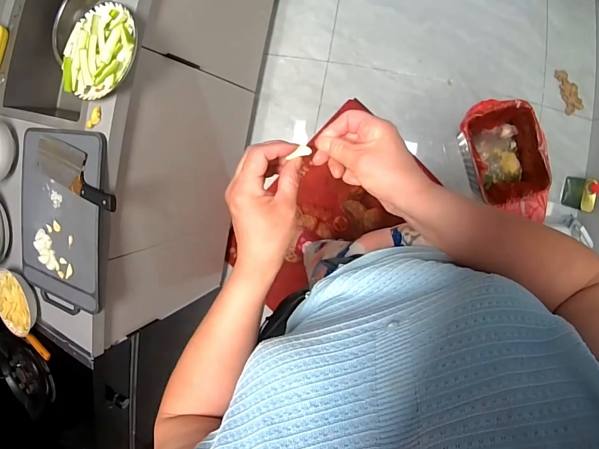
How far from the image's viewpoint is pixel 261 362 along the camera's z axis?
31.2 cm

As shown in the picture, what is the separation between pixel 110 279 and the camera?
80.5 cm

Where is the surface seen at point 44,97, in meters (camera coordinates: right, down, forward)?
(-0.757, -0.359, 0.922)

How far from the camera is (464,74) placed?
118.4 centimetres

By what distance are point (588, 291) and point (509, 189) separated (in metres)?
0.76

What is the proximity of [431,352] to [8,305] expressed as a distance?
0.98 meters

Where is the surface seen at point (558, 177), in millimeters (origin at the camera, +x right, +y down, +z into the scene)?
(917, -134, 1135)

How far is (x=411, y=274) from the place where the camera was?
35.7cm

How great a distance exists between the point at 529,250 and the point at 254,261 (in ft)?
0.86

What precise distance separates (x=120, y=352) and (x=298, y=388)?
88.8 cm

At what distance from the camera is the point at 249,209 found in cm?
36.0

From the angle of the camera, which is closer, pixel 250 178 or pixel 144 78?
pixel 250 178

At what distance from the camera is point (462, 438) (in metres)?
0.19

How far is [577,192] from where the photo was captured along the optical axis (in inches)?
39.74

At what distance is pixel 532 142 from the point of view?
91.9 cm

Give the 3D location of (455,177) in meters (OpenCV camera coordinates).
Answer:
(0.563, -0.158, 1.313)

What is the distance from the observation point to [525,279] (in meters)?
0.31

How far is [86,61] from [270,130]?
0.89m

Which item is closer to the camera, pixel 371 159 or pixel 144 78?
pixel 371 159

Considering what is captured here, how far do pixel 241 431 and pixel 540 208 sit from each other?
3.238 feet
